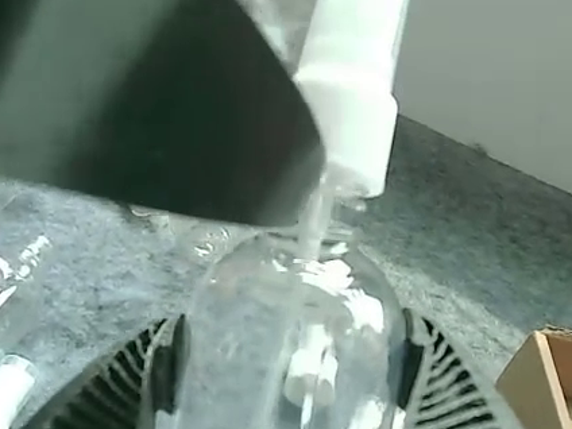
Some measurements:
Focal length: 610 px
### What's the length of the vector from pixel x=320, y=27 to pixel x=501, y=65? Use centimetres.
36.2 centimetres

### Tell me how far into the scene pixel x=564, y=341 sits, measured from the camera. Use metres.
0.284 metres

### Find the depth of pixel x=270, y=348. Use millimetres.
113 millimetres

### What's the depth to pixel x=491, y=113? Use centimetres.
46.1 centimetres

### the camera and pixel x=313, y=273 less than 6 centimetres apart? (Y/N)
N

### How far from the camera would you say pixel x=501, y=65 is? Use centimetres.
44.0 centimetres

